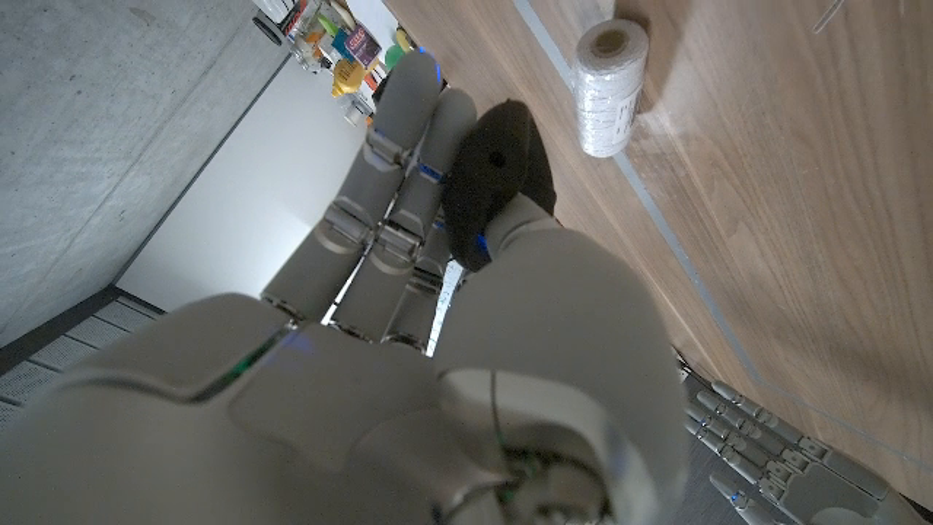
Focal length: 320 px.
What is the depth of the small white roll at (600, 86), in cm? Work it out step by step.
Physical span ≈ 5.0 cm
Edges: (573, 83), (640, 92)
Span in pixels = √((640 − 573)² + (92 − 83)²) = 68 px
Distance = focal length × physical span / span in pixels = 320 × 5.0 / 68 = 23.5 cm
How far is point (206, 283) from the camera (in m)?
1.997
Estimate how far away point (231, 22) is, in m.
1.101
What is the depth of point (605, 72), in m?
0.232
